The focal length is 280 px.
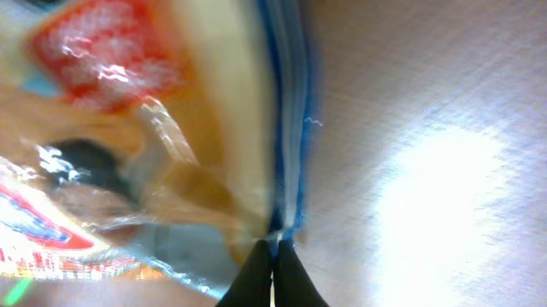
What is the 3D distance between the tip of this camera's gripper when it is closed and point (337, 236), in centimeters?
3.3

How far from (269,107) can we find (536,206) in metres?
0.086

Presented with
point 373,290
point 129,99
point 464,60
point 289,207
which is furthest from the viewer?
point 373,290

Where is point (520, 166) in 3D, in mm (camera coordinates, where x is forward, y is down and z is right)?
(77, 4, 69)

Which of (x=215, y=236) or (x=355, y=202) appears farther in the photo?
(x=215, y=236)

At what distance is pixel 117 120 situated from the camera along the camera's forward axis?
0.094m

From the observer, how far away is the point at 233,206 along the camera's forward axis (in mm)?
112

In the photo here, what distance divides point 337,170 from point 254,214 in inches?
1.57

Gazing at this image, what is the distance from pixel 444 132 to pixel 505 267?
0.069m

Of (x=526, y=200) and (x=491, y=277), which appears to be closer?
(x=526, y=200)

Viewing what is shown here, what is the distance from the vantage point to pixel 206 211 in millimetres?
116

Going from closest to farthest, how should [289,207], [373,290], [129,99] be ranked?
[129,99] → [289,207] → [373,290]

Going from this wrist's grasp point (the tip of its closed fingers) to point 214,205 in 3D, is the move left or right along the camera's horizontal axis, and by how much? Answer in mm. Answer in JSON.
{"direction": "left", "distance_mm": 23}

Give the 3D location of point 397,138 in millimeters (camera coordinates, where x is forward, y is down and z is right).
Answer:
(80, -4, 36)

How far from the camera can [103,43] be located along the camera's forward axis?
0.078 m

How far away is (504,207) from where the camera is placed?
0.283 ft

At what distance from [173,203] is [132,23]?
71 millimetres

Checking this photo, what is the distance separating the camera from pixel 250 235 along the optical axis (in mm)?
117

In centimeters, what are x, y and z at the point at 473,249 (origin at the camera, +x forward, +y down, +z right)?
(10.1, 3.6, 7.4)

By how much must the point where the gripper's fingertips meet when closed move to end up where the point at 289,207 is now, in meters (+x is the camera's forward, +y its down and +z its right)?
(0.013, -0.013, 0.007)

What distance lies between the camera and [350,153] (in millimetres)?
86

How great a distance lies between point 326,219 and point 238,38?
2.86 inches

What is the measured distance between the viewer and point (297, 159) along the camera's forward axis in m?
0.093

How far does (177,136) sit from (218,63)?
0.106 ft

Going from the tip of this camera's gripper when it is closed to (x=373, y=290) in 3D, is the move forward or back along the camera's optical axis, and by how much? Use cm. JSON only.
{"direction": "forward", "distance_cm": 3.8}

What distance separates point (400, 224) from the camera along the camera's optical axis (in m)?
0.101

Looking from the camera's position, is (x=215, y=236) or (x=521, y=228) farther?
(x=215, y=236)
